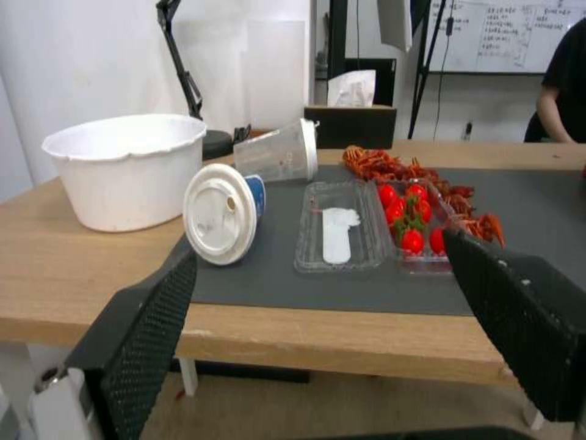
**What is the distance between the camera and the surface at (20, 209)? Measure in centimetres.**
Depth: 49.7 centimetres.

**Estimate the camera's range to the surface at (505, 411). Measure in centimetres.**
The depth is 111.9 centimetres.

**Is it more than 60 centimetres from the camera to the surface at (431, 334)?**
no

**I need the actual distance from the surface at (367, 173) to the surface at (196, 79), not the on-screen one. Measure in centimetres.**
About 56.3 centimetres.

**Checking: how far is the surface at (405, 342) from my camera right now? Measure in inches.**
The surface at (405, 342) sits about 10.6 inches away.

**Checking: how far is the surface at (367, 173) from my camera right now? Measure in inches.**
Close to 22.2 inches.

